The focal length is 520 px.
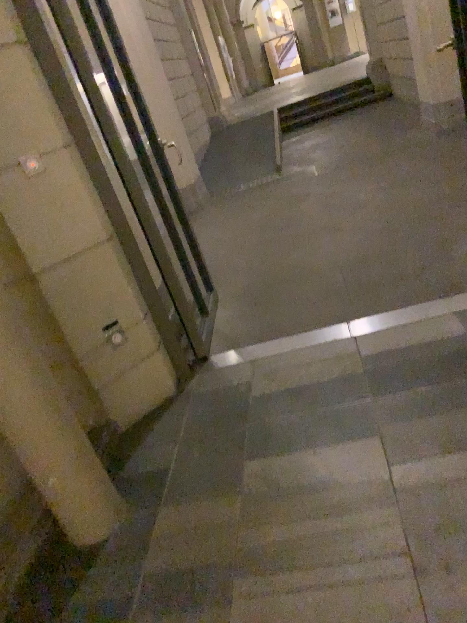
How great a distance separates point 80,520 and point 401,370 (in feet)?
4.40

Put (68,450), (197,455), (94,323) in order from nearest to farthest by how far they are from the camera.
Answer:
(68,450)
(197,455)
(94,323)

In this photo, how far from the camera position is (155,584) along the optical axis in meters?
1.56

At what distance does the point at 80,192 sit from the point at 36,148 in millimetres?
236

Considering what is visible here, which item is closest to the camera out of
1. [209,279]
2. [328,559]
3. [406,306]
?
[328,559]

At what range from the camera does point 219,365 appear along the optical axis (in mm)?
2639

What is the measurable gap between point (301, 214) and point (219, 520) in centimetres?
341

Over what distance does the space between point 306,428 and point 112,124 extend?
159 cm

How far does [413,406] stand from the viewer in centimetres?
188

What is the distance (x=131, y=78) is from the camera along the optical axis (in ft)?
9.68

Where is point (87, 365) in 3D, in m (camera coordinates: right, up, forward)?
(-0.63, -0.26, 2.25)

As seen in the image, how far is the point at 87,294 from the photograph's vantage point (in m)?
2.20

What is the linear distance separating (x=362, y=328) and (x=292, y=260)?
1.26 m

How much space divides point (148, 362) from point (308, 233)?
6.94ft

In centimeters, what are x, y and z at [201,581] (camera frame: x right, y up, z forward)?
(-9, -81, 151)

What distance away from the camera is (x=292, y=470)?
1.80 meters

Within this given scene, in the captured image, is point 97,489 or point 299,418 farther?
point 299,418

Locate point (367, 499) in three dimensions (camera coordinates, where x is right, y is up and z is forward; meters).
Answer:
(0.42, -0.60, 1.59)

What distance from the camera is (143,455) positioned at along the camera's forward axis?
2.13 meters

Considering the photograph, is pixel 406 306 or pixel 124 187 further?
pixel 406 306

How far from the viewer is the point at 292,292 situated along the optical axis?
317 centimetres

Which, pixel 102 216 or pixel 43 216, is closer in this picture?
pixel 43 216

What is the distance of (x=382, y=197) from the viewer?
4.30m
